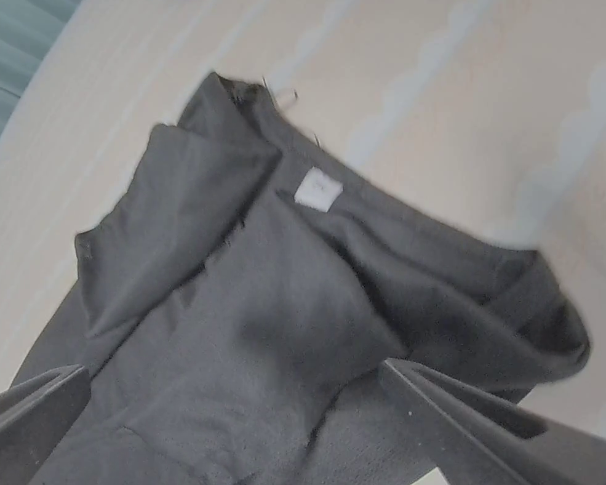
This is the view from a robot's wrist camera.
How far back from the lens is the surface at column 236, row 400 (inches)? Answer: 5.9 in.
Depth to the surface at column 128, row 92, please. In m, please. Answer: 0.289 m.
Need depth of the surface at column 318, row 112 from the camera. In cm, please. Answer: 17.1 cm.
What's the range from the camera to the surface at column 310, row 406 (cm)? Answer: 13.7 cm.
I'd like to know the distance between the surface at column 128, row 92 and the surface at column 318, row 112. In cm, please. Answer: 24.8 cm.
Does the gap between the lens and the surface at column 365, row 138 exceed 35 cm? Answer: No.
